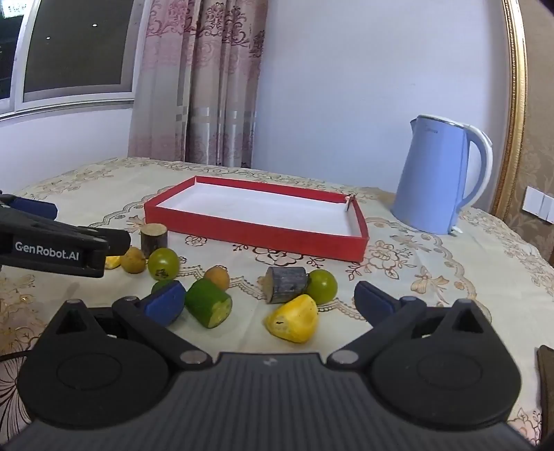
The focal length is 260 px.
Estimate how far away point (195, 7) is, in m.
0.797
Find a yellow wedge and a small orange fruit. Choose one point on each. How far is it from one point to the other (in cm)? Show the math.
Yellow wedge: at (293, 323), depth ~ 19.3 cm
Small orange fruit: at (217, 278), depth ~ 24.2 cm
Gap in the image plane ~ 7.4 cm
Depth gap = 24.2 - 19.3 = 4.9 cm
Distance = sqrt(gap in the image plane**2 + depth gap**2) = sqrt(7.4**2 + 4.9**2) = 8.9 cm
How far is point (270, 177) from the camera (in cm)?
67.6
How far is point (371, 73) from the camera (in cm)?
99.5
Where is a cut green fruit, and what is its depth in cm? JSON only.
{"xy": [208, 304], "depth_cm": 19.6}
